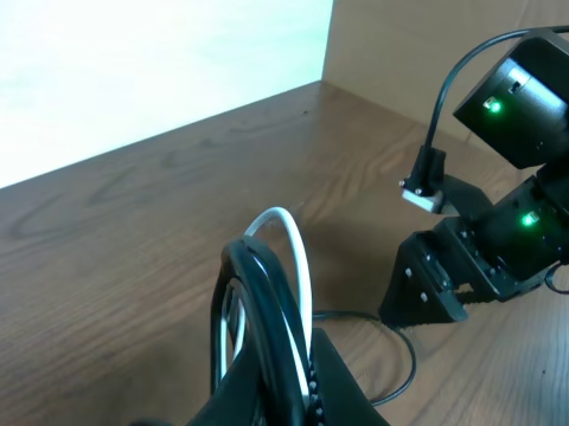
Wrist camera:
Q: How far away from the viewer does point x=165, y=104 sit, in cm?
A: ~68.9 cm
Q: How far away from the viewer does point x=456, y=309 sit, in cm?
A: ~26.5 cm
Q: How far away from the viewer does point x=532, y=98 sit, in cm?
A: ~21.8 cm
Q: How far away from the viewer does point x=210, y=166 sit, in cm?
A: ~65.0 cm
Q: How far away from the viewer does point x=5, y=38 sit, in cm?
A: ~46.4 cm
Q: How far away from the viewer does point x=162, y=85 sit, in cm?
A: ~66.5 cm
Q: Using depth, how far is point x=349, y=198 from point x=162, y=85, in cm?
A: ~37.3 cm
